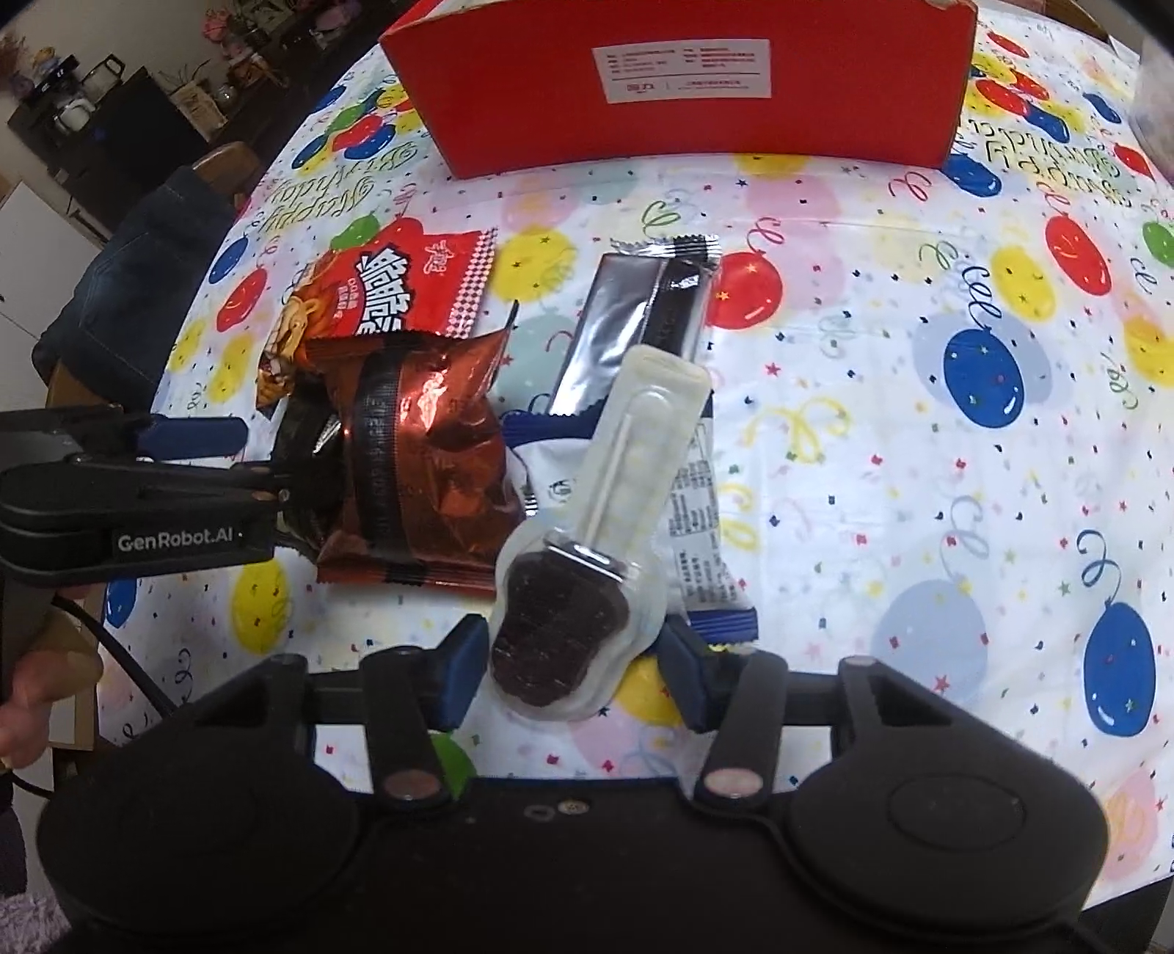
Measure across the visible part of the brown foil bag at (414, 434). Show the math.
Actual size ≈ 8.7 cm
Opposite edges: (409, 332), (422, 584)
Size in the image = √((422 - 409)² + (584 - 332)²) = 252 px
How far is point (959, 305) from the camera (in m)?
0.18
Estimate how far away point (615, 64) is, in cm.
19.4
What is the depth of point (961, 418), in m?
0.17
